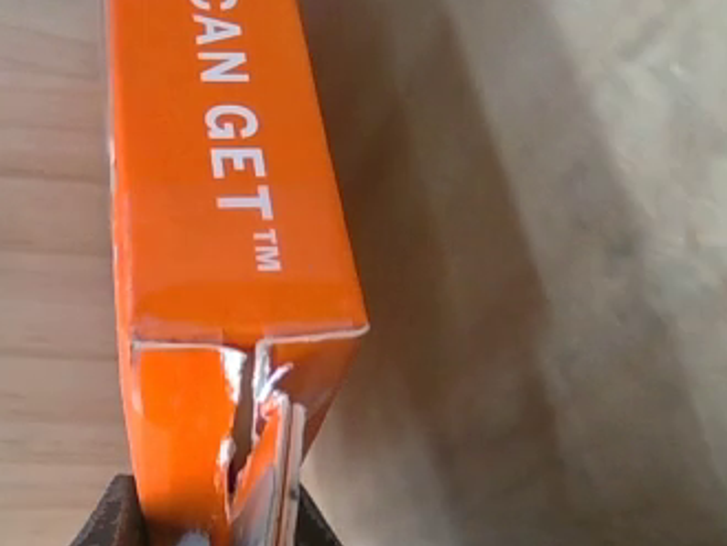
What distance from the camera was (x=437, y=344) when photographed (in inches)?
5.62

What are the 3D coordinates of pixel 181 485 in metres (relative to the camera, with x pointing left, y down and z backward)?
(0.023, 0.027, -0.107)

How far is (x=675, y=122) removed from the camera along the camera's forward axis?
0.330 ft

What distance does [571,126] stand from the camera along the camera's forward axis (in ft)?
0.38

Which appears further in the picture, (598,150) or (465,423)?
(465,423)

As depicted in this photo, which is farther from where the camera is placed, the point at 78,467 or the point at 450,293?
the point at 78,467

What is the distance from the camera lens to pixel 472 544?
130 mm

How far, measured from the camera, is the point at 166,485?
10.7 cm

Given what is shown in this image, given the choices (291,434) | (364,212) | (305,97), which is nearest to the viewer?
(291,434)

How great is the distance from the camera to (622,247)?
0.11m

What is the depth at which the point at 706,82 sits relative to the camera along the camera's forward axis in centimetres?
9.7

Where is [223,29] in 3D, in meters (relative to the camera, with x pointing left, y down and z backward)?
(0.018, -0.031, -0.113)

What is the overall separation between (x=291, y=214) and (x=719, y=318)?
1.78 inches

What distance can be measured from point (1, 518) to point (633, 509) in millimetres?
127

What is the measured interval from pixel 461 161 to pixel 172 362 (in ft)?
0.22

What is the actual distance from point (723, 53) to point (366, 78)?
0.09 metres

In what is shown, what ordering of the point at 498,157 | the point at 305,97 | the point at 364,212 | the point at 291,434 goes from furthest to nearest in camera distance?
the point at 364,212
the point at 498,157
the point at 305,97
the point at 291,434

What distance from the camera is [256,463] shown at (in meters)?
0.09

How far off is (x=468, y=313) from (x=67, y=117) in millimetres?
138

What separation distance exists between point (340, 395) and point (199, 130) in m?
0.09

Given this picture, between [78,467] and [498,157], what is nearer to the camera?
[498,157]

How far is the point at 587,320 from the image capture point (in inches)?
4.37

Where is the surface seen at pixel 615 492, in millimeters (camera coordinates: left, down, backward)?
(-29, 26, -104)
